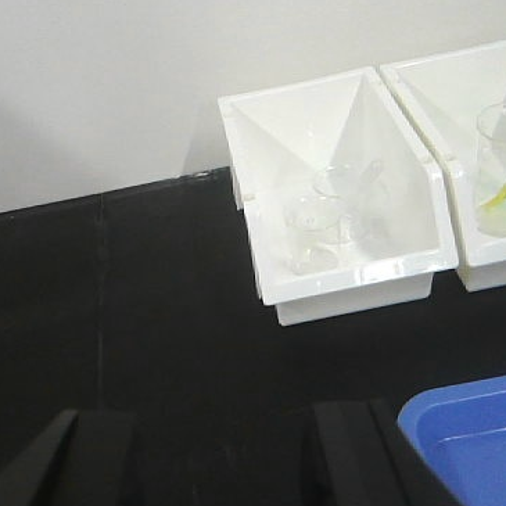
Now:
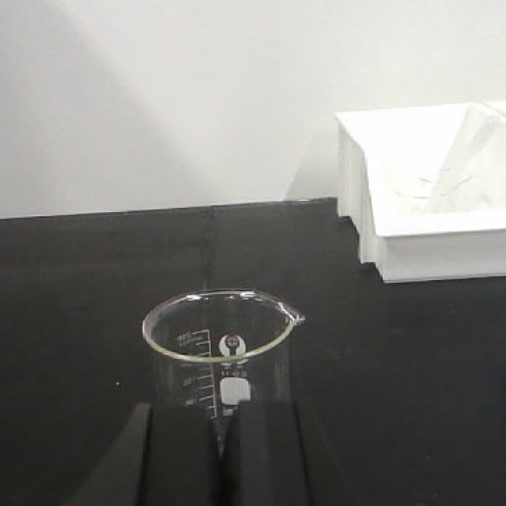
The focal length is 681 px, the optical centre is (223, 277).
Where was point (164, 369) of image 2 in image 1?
out of view
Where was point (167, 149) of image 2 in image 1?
[40, 143]
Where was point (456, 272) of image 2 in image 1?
[351, 308]
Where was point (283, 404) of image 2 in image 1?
on the gripper
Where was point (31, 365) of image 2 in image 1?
out of view
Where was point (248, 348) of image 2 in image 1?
out of view
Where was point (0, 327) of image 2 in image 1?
out of view
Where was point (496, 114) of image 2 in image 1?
[390, 99]
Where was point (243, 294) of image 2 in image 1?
out of view
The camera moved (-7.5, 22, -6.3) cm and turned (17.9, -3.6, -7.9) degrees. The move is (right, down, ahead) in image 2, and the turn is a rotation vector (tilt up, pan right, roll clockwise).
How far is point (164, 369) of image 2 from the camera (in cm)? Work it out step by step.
Match in image 1: out of view, so can't triangulate
Depth ≈ 32.5 cm
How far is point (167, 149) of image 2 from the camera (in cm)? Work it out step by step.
Match in image 1: (40, 143)
Lens distortion: small
Corrected for the turn = (40, 143) rotated by (-17.9, 3.6, 7.9) degrees = (93, 337)
Disparity in y = 337 - 149 = 188 px
Pixels from centre = 337 - 277 = 60 px
Depth = (focal length × move down - pixels from centre × move ahead) / disparity = (681 × 22 - 60 × (-6.3)) / 188 = (14982 - (-378)) / 188 = 15360 / 188 = 81.7 cm
